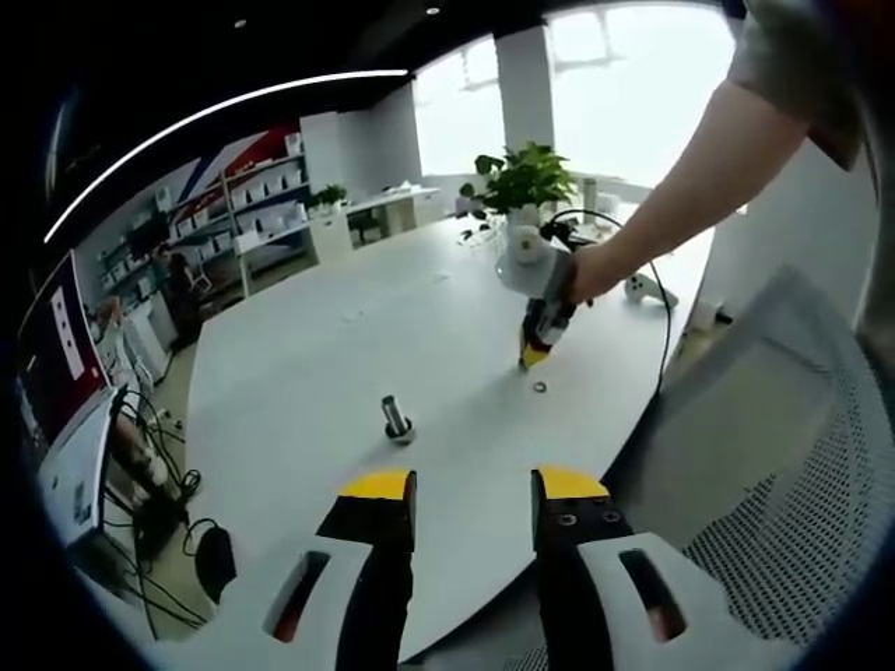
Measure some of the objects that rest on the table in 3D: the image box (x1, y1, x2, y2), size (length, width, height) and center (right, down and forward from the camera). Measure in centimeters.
metal cylinder: [382, 396, 408, 436], [2.1, 1.7, 6.5], [-6.1, 10.2, 33.7] cm

